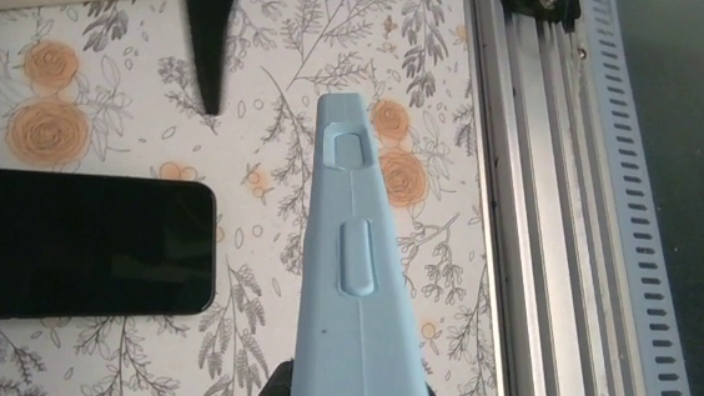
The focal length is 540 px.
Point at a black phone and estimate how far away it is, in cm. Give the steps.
Location: (8, 242)
Edge pixels: (41, 316), (45, 172)
Size in pixels = √((45 - 41)² + (316 - 172)²) = 144 px
Real size ≈ 7.1 cm
Distance = focal length · real size / size in pixels = 540 · 7.1 / 144 = 26.6 cm
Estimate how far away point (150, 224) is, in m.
0.280
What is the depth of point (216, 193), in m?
0.303
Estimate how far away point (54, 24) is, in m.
0.301
